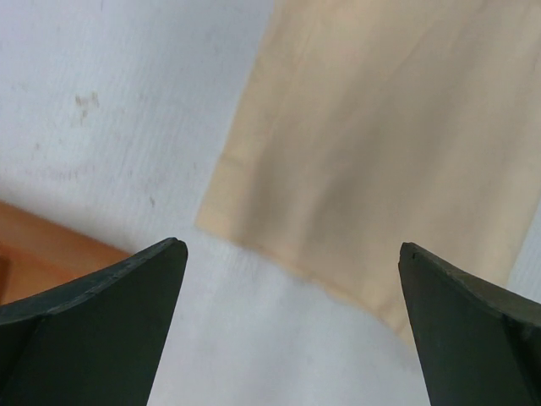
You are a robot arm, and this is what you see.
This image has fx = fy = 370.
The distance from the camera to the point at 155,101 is 23.8 cm.
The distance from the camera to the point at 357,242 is 23.3 cm.
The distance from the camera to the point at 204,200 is 24.4 cm.
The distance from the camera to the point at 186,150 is 24.0 cm.
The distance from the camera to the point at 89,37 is 23.8 cm.
